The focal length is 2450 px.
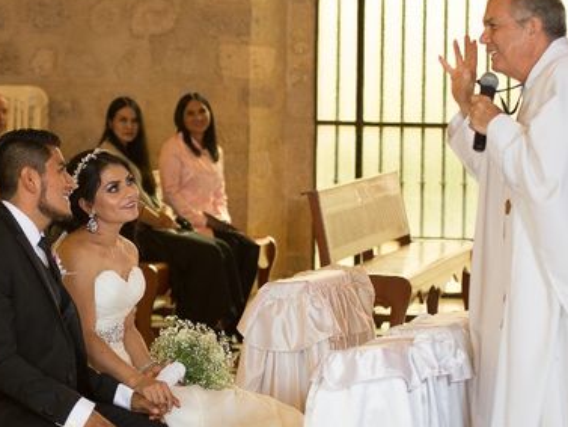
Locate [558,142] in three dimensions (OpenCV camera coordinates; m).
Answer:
(0.68, -0.18, 6.13)

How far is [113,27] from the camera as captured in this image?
16.0 metres

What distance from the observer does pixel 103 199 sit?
298 inches

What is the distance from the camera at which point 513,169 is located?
6.16 m

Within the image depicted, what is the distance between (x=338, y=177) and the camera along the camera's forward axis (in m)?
17.1

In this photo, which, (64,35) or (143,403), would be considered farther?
(64,35)

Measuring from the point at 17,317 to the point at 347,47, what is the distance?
1082 cm

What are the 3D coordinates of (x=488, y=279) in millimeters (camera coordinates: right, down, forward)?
(542, 175, 6493)

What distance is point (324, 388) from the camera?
5914mm

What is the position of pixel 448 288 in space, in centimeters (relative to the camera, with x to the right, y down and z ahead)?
(115, 53, 1719)

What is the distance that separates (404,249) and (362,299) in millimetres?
6287

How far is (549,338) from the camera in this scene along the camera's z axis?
610 cm

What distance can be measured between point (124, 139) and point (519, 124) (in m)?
7.46

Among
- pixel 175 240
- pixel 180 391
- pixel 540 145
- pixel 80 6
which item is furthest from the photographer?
pixel 80 6

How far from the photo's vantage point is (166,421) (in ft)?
23.2

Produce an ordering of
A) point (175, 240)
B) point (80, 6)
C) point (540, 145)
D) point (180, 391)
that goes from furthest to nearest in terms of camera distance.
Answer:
point (80, 6)
point (175, 240)
point (180, 391)
point (540, 145)

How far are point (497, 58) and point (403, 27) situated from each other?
34.5 ft

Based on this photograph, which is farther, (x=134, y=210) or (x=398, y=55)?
(x=398, y=55)

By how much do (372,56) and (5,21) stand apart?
8.66 feet

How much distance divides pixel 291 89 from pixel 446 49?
1112mm

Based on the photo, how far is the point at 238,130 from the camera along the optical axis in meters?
16.1

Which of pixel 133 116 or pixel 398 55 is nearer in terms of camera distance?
pixel 133 116

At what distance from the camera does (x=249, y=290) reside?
554 inches
